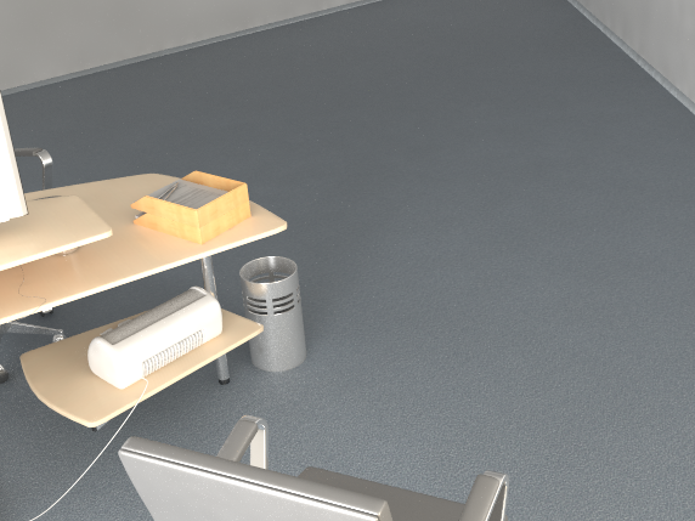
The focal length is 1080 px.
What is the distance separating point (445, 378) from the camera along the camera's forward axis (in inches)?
150

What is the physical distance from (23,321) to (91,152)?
1.93m

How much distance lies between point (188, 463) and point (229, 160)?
413cm

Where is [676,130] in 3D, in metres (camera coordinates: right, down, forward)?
(1.66, -0.66, 5.66)

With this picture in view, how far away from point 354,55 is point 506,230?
290 centimetres

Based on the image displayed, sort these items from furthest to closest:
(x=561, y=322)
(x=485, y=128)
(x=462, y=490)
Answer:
(x=485, y=128) → (x=561, y=322) → (x=462, y=490)

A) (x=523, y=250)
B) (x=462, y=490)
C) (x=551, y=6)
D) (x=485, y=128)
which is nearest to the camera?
(x=462, y=490)

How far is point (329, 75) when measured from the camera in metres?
6.98

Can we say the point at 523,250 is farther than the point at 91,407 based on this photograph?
Yes

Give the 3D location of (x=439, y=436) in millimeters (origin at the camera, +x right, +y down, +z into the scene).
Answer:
(292, 568, 3527)

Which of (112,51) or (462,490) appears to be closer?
(462,490)

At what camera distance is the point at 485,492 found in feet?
6.84

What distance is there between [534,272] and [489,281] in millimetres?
190

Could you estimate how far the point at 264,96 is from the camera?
6.73 meters

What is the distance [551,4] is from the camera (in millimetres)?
8013

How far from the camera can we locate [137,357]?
11.0 feet

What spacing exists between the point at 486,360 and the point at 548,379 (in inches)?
9.4

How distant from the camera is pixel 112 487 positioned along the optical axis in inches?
134

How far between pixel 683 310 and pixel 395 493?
6.65 feet

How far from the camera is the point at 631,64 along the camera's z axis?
21.8 feet

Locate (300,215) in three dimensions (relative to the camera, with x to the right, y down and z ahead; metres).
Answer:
(-0.22, -0.21, 5.11)

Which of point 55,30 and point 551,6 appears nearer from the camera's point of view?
point 55,30

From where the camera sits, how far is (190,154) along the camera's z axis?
594 centimetres
